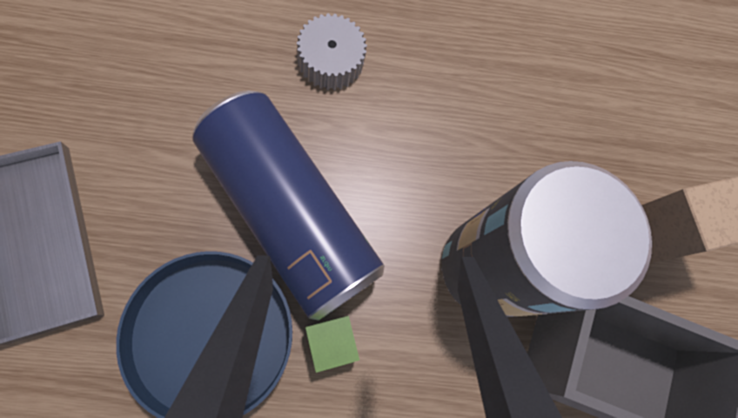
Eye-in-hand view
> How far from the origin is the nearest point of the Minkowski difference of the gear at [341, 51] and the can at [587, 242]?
Approximately 12.3 cm.
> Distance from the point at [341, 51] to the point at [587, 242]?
Approximately 20.3 cm.
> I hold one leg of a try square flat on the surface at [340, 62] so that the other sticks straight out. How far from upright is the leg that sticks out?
Approximately 0 deg.
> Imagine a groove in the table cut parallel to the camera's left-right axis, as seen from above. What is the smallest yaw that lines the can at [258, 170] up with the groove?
Approximately 55 deg.
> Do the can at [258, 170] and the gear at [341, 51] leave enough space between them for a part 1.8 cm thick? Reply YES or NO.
YES.
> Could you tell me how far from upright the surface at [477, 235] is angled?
Approximately 0 deg.
